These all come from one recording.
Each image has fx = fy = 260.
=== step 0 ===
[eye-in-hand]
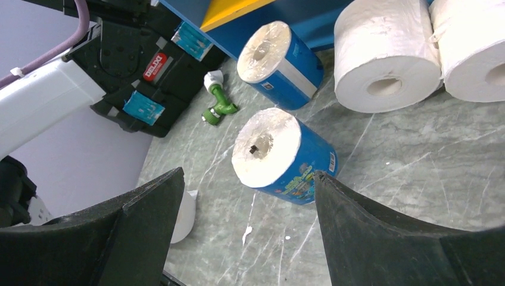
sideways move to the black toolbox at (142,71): left 12.9 centimeters
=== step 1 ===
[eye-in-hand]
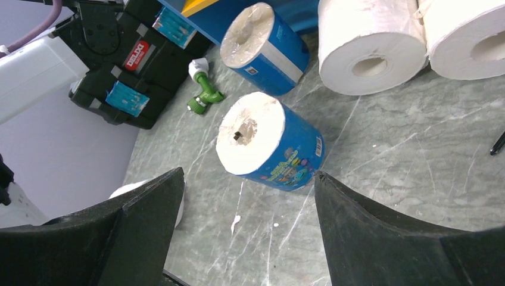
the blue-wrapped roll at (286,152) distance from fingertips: 15.3 centimeters
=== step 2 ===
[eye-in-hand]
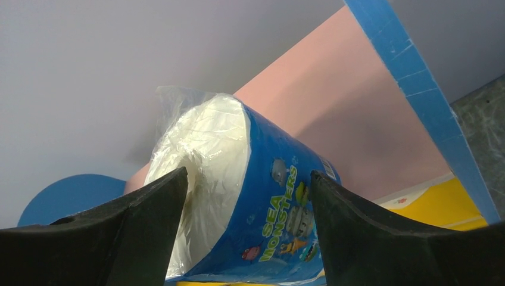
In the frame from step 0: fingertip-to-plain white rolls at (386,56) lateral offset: right 13.3 centimeters
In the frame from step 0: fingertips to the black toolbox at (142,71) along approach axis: 17.4 centimeters
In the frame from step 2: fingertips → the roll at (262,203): 2.5 centimeters
